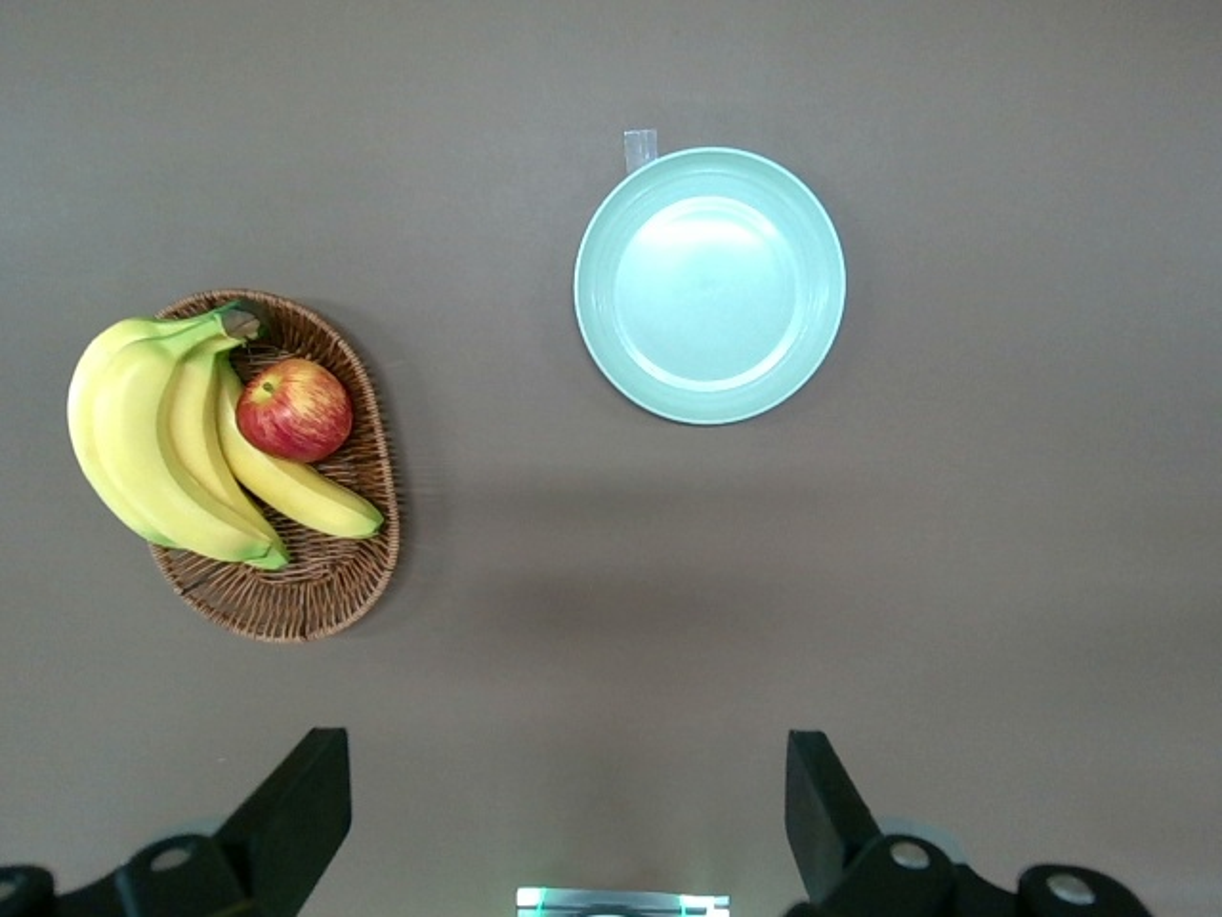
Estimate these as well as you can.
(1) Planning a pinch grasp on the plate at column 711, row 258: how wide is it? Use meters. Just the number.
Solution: 0.196
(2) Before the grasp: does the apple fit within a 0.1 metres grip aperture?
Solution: Yes
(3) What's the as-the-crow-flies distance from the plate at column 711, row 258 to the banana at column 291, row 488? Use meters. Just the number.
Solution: 0.355
